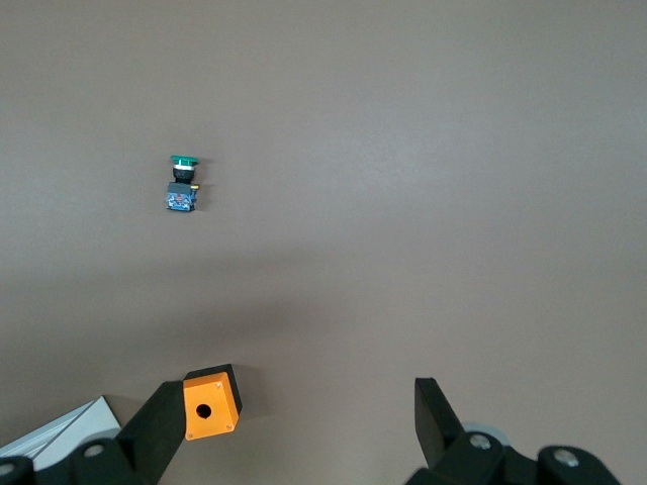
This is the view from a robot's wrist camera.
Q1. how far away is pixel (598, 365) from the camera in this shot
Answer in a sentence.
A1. The z-distance from the camera to pixel (598, 365) is 0.616 m.

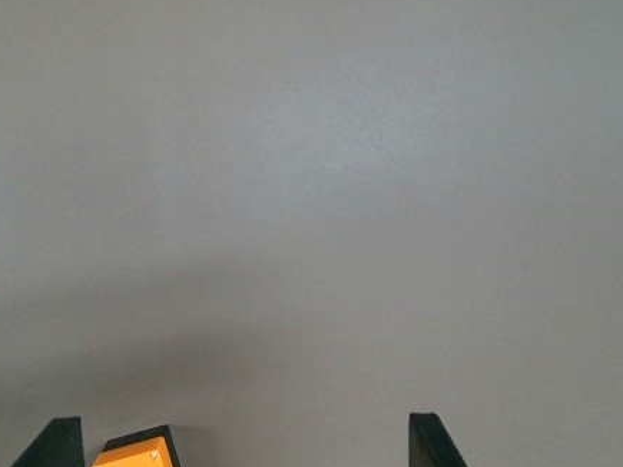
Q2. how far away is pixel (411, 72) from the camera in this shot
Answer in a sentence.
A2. The z-distance from the camera to pixel (411, 72) is 0.602 m.

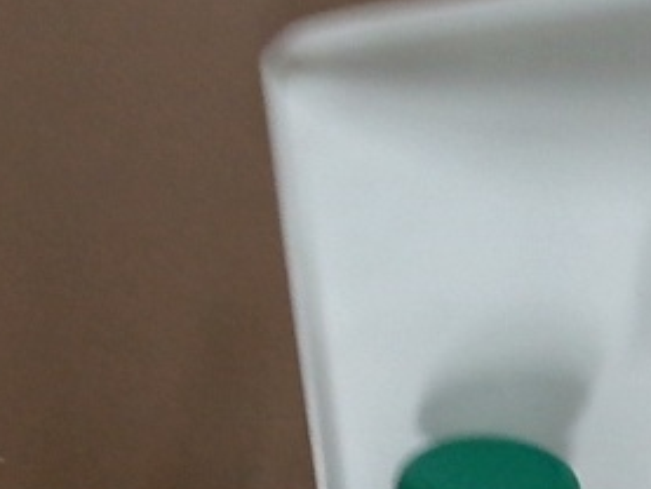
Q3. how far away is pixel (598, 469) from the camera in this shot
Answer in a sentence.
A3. The z-distance from the camera to pixel (598, 469) is 0.259 m.

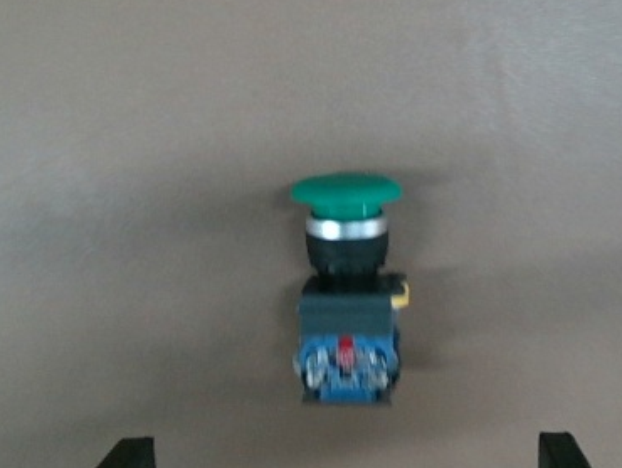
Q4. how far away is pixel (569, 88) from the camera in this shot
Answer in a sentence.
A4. The z-distance from the camera to pixel (569, 88) is 0.222 m.

